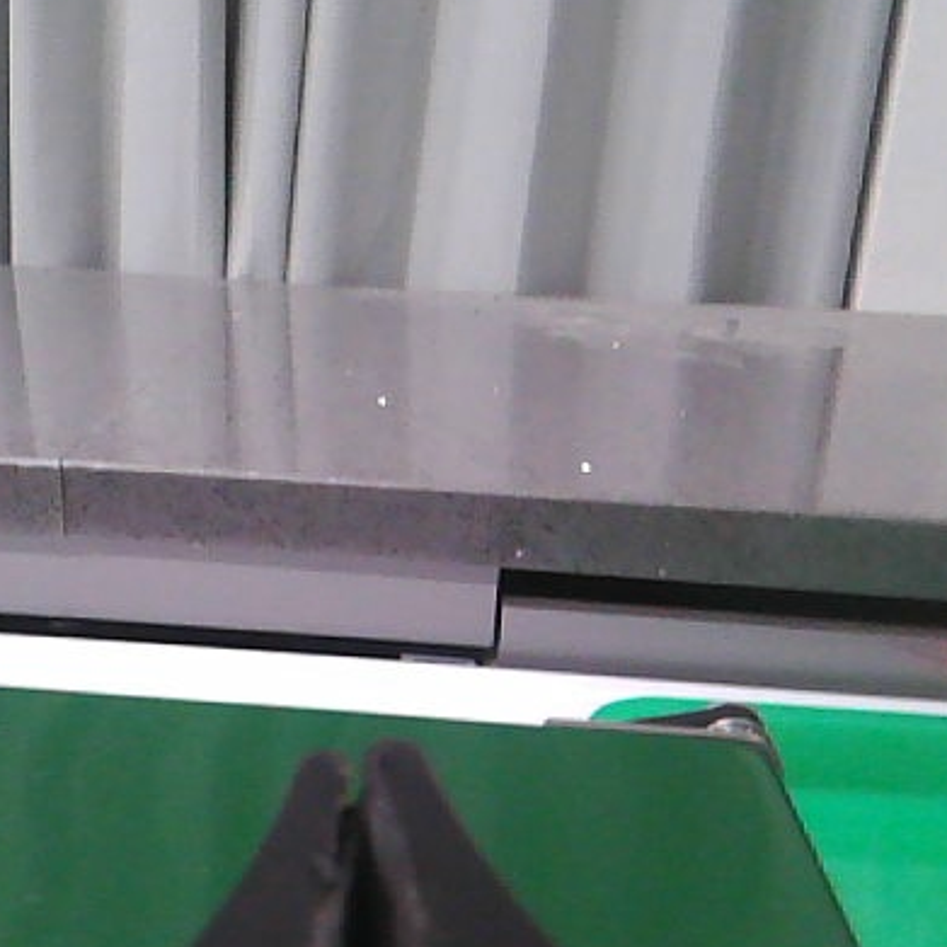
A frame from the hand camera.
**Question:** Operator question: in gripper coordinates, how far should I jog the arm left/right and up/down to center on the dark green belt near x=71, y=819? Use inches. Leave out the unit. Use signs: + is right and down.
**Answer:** (-3.4, 5.4)

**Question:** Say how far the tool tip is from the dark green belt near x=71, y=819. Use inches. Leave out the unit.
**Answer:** 10.1

